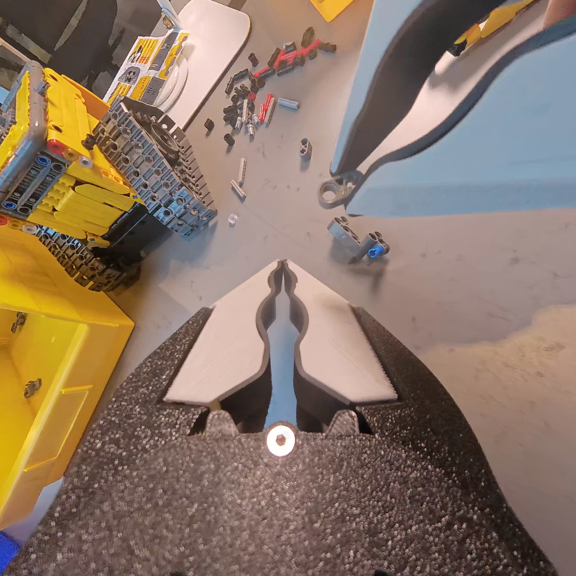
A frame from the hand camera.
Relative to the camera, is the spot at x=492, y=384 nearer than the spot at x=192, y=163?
yes

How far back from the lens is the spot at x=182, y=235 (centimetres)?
The depth is 24.5 centimetres.

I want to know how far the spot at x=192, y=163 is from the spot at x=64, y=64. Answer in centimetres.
Approximately 194.0 centimetres.

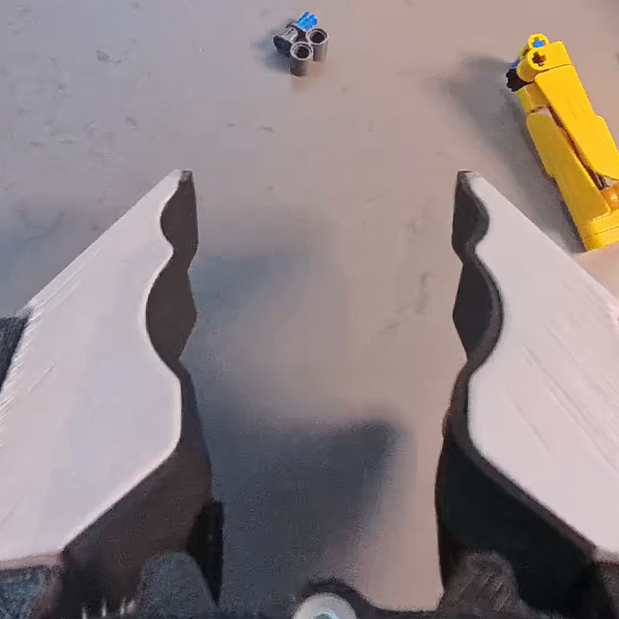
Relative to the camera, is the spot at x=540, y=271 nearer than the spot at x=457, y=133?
yes

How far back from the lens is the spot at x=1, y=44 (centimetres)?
The depth is 18.3 centimetres.

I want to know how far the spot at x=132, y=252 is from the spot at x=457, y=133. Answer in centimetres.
Approximately 12.6 centimetres.

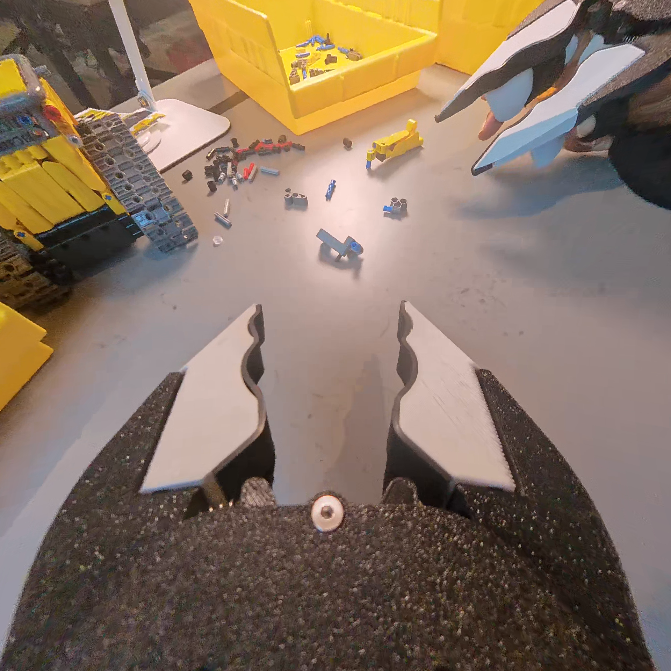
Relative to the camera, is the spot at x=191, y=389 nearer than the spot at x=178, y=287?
yes

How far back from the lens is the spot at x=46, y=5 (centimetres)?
The depth is 121.8 centimetres.

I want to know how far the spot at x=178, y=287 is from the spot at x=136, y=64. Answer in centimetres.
Approximately 32.0 centimetres.

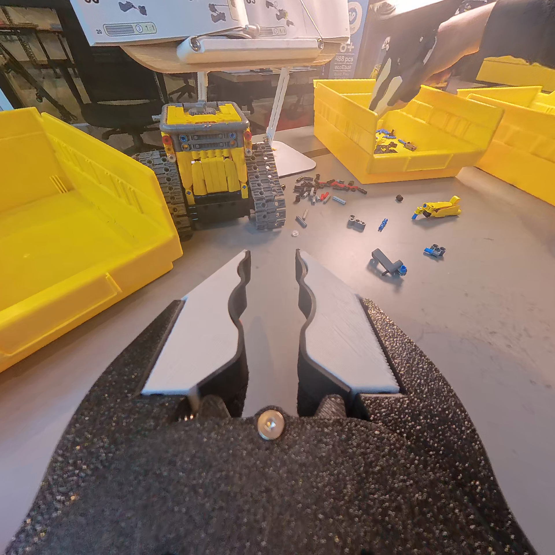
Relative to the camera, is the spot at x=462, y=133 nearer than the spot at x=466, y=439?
no

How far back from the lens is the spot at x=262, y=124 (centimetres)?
The depth is 235.5 centimetres.

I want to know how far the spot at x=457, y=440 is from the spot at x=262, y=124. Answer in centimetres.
Approximately 280.0 centimetres.

